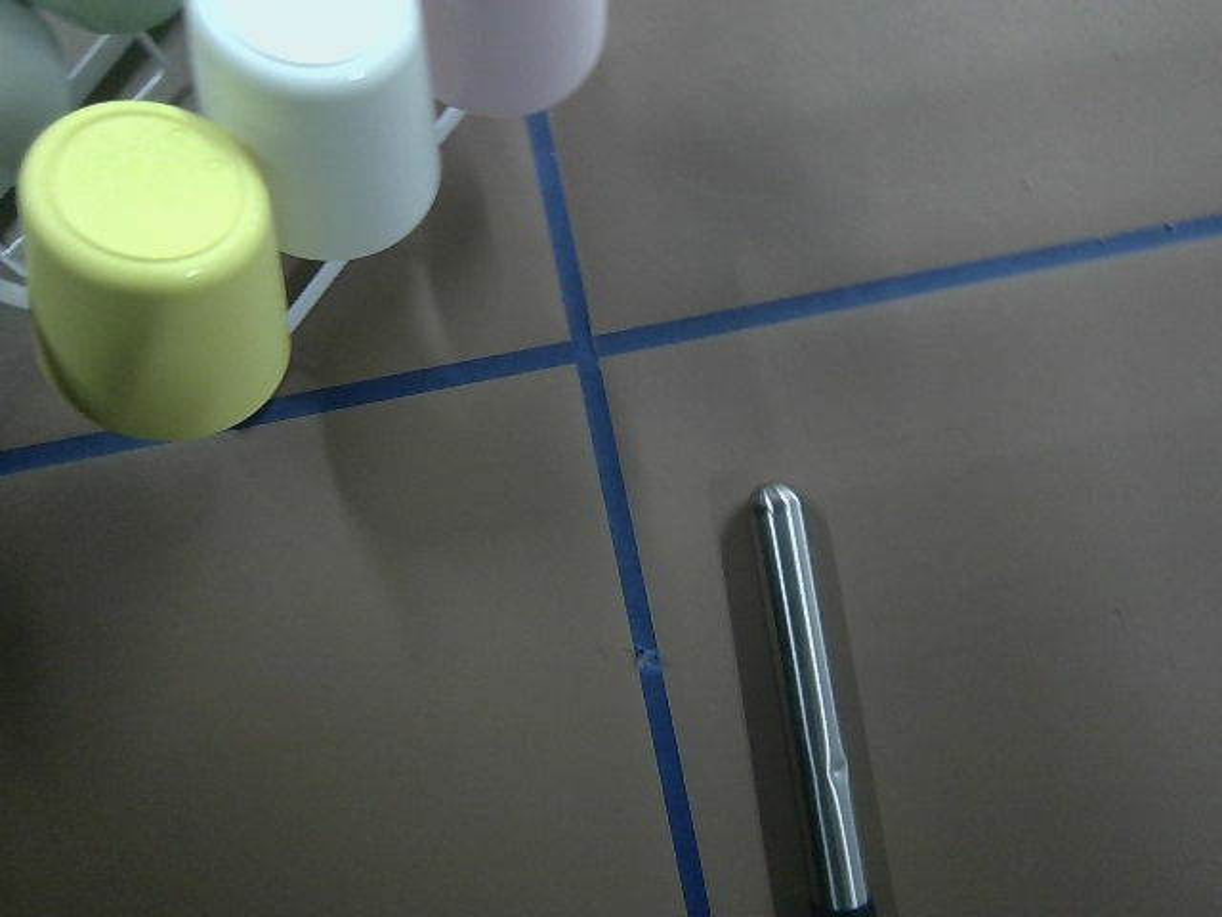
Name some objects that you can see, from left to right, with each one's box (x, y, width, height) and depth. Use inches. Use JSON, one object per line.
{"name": "white cup", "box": [0, 0, 71, 195], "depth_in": 10.9}
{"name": "yellow cup", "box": [17, 101, 273, 338], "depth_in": 8.5}
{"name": "white cup", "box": [187, 0, 254, 260], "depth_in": 8.8}
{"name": "silver metal rod", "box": [286, 260, 63, 72], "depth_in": 14.4}
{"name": "white cup", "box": [424, 0, 183, 117], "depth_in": 10.6}
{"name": "silver metal rod", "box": [754, 483, 115, 428], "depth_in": 14.2}

